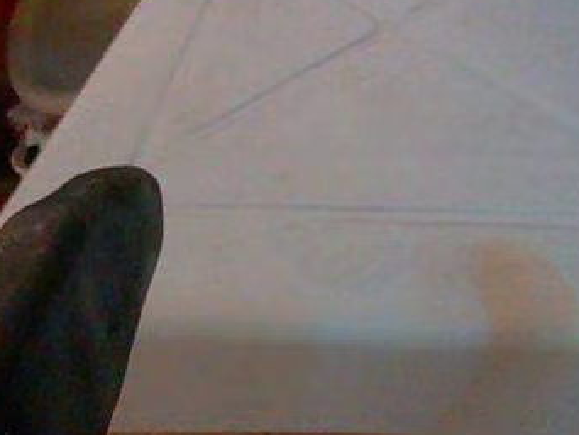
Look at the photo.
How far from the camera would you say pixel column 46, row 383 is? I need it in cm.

6.9 centimetres.

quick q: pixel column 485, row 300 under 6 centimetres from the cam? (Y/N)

N.

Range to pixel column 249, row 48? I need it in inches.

8.4 inches.

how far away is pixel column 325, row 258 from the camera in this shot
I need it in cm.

15.0 centimetres.

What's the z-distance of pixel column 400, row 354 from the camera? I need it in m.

0.136 metres.

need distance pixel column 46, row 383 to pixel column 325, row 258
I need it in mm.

87 millimetres.

